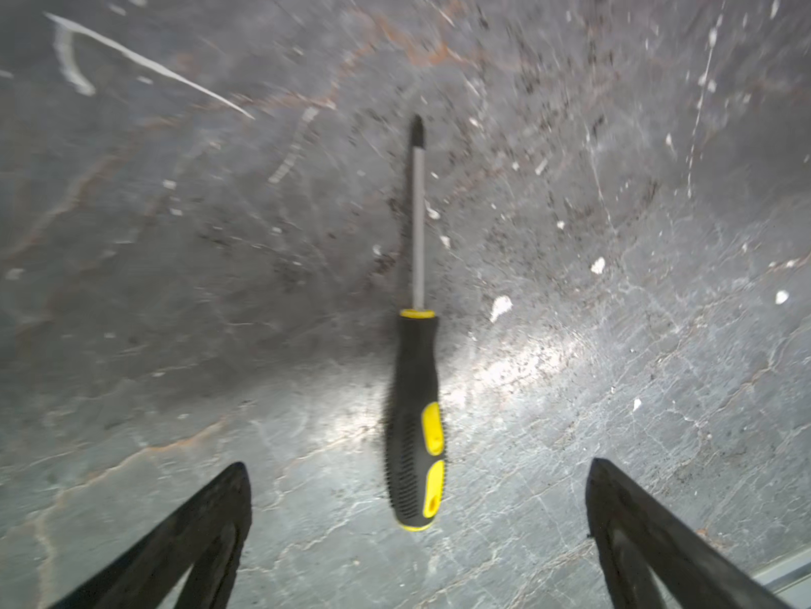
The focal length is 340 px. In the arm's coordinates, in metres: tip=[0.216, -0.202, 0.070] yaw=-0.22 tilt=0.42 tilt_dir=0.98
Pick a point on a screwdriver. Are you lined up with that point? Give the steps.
Screwdriver: at (416, 401)
Where the gripper would land: (398, 418)
Error right in the picture ≈ 0.008 m
Error up in the picture ≈ 0.006 m
Picture right, in the arm's axes = (cos(yaw), sin(yaw)) = (cos(-0.22), sin(-0.22)) = (0.976, -0.218)
Picture up, in the arm's axes = (-sin(yaw), cos(yaw)) = (0.218, 0.976)
Move = error right × picture right + error up × picture up = 0.008 × (0.976, -0.218) + 0.006 × (0.218, 0.976) = (0.009, 0.004) m
Target = tip + move = (0.216, -0.202) + (0.009, 0.004) = (0.225, -0.198) m
Length of the move = √(0.009² + 0.004²) = 0.010 m
Lined up (within 0.02 m)? 0.010 < 0.02, so yes
